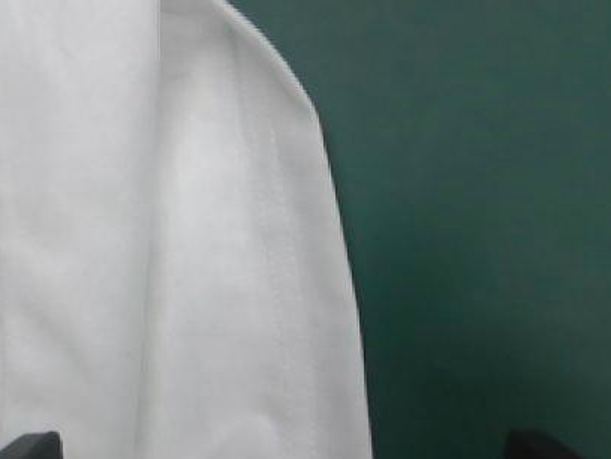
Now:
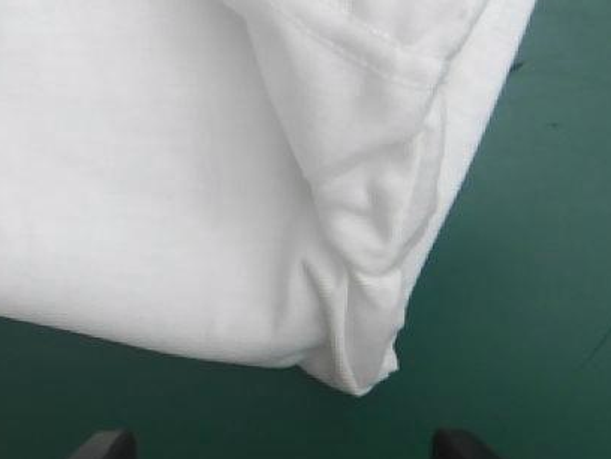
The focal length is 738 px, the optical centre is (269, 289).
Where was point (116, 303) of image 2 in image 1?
out of view
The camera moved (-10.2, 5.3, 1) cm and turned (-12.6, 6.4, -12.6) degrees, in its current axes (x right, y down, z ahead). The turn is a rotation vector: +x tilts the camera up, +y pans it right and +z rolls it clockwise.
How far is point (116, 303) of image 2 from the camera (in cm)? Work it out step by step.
Match in image 1: out of view, so can't triangulate
Estimated depth ~ 20.1 cm
